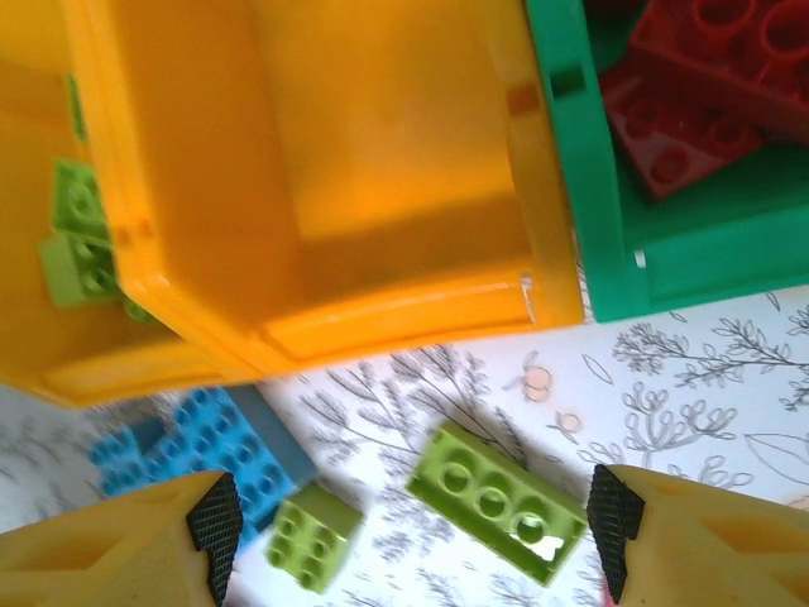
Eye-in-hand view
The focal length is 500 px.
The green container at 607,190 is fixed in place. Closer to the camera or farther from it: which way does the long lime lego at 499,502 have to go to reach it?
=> closer
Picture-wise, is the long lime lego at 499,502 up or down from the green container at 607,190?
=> down
